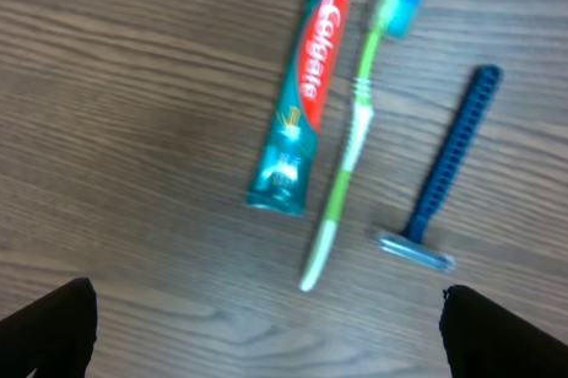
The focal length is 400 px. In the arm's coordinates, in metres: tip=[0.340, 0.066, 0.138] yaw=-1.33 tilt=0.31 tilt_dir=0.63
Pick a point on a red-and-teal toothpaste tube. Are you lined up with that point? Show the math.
Red-and-teal toothpaste tube: pixel (280, 182)
Spot straight below the gripper: (298, 178)
Gap right in the picture ≈ -0.011 m
Gap up in the picture ≈ -0.002 m
Picture right, in the arm's axes = (cos(yaw), sin(yaw)) = (cos(-1.33), sin(-1.33)) = (0.238, -0.971)
Picture up, in the arm's axes = (-sin(yaw), cos(yaw)) = (0.971, 0.238)
Move = gap right × picture right + gap up × picture up = -0.011 × (0.238, -0.971) + (-0.002) × (0.971, 0.238) = (-0.005, 0.010) m
New position = tip + move = (0.340, 0.066) + (-0.005, 0.010) = (0.335, 0.076) m
Distance to move = √((-0.005)² + 0.010²) = 0.011 m
Lined up (within 0.02 m)? 0.011 < 0.02, so yes
